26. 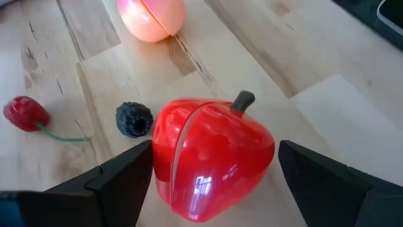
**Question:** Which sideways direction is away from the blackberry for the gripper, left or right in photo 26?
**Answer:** right

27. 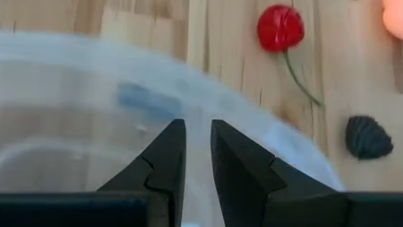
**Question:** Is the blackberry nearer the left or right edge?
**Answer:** right

